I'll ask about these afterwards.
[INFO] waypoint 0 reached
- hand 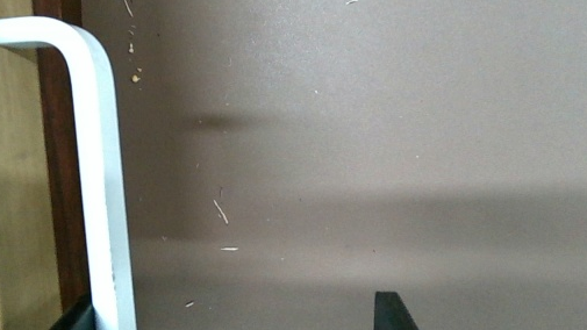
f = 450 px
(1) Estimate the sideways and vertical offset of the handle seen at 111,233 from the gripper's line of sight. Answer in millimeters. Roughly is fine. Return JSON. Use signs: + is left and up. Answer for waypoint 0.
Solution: {"left_mm": 36, "up_mm": 36}
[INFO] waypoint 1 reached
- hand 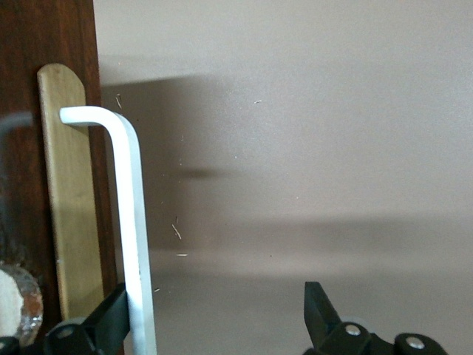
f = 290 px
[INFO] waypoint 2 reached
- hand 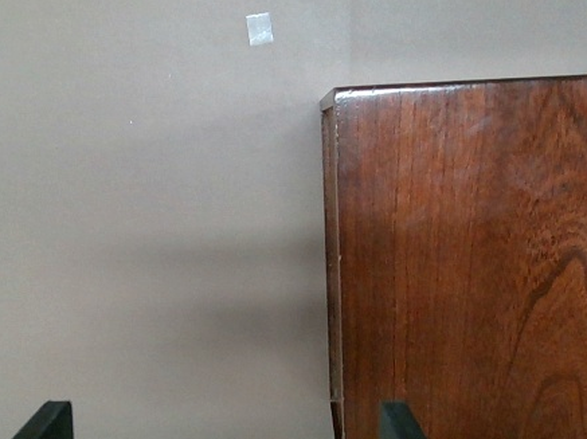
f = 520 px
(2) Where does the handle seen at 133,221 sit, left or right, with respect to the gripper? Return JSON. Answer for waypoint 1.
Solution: {"answer": "left"}
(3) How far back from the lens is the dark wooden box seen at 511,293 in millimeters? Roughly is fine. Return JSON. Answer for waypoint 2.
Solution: {"answer_mm": 353}
